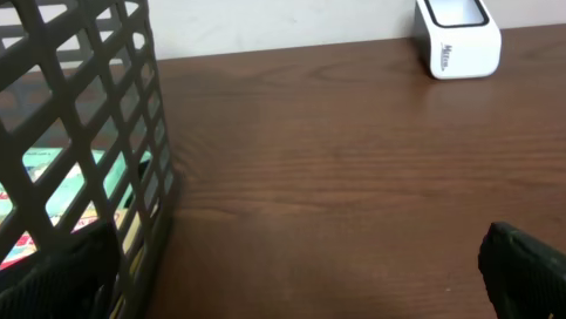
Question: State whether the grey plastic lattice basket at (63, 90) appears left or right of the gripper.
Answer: left

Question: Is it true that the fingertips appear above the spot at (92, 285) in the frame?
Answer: yes

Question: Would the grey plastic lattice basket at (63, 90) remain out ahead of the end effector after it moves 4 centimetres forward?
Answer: yes

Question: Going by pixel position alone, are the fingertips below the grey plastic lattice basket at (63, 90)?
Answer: yes

